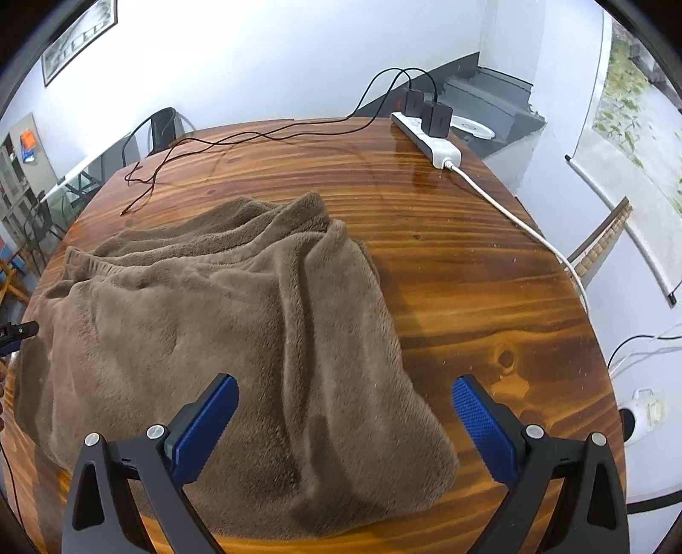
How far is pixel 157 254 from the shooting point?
23.9 centimetres

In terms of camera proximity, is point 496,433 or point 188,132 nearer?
point 496,433

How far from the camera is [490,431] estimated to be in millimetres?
72

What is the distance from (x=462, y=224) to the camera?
0.977 feet

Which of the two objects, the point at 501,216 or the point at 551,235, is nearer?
the point at 501,216

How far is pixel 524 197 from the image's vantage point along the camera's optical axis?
1.17 metres

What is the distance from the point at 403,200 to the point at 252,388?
0.29 meters

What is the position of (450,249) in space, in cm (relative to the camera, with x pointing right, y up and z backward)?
(11.7, 5.7, -27.2)

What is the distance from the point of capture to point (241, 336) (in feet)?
0.56

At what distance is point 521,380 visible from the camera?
0.19 m

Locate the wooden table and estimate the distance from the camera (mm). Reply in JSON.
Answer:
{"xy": [469, 264], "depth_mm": 261}

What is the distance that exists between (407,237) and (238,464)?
265 millimetres

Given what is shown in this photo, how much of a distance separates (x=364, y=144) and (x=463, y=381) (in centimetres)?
46.6

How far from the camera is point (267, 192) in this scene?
33.7 cm

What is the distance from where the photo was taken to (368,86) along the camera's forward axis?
4.753 ft

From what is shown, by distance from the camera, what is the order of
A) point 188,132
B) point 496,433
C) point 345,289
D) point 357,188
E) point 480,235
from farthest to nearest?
point 188,132 → point 357,188 → point 480,235 → point 345,289 → point 496,433

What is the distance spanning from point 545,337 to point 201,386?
0.31 metres

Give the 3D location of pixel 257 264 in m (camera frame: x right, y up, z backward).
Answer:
(-0.072, 0.030, -0.206)
